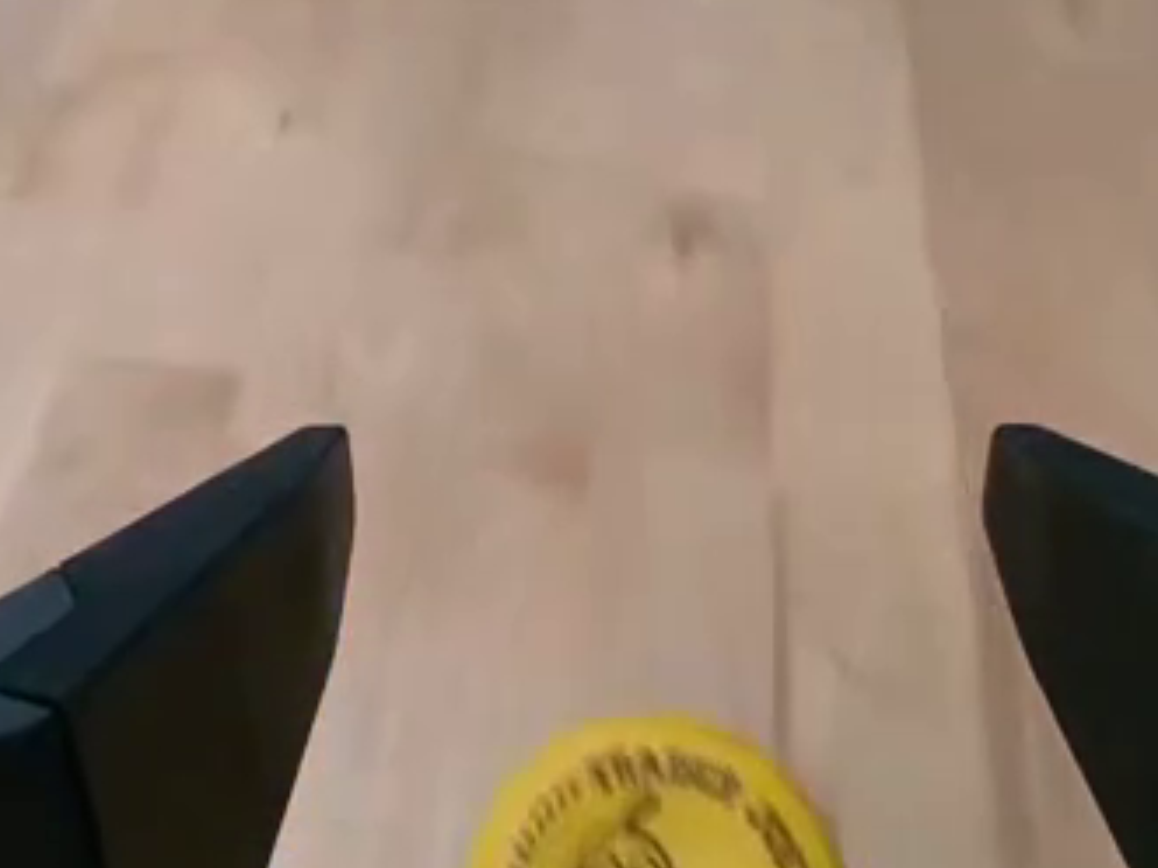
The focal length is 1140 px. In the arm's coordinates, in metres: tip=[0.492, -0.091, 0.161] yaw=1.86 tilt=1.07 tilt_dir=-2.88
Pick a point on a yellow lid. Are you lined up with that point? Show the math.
Yellow lid: at (655, 820)
Spot straight below the gripper: (615, 691)
Gap right in the picture ~ 0.005 m
Gap up in the picture ~ -0.016 m
Picture right, in the arm's axes = (cos(yaw), sin(yaw)) = (cos(1.86), sin(1.86)) = (-0.285, 0.958)
Picture up, in the arm's axes = (-sin(yaw), cos(yaw)) = (-0.958, -0.285)
Move = gap right * picture right + gap up * picture up = 0.005 * (-0.285, 0.958) + (-0.016) * (-0.958, -0.285) = (0.014, 0.009) m
Target = tip + move = (0.492, -0.091) + (0.014, 0.009) = (0.506, -0.082) m
Length of the move = sqrt(0.014**2 + 0.009**2) = 0.017 m
Lined up (within 0.02 m)? 0.017 < 0.02, so yes
